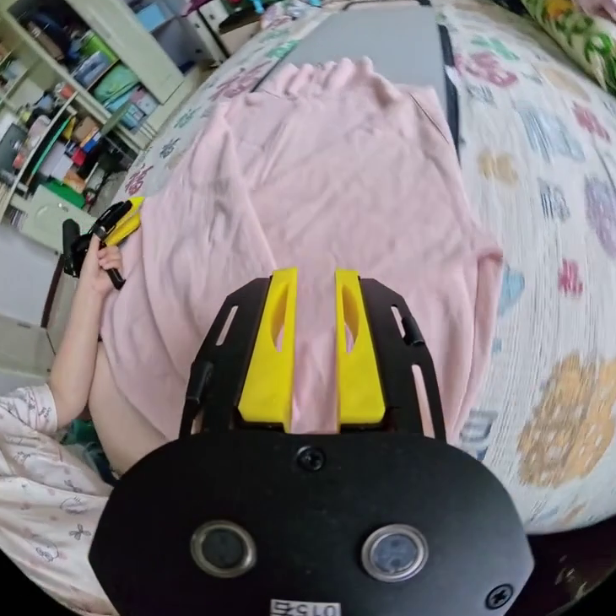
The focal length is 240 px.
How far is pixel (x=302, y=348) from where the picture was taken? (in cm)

29.3 cm

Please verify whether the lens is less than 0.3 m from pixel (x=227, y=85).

no

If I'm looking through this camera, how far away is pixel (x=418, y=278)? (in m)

0.268 m

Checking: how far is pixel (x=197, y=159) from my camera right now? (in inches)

18.5 in

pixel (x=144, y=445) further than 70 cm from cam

no

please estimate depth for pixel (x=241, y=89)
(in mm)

559 mm

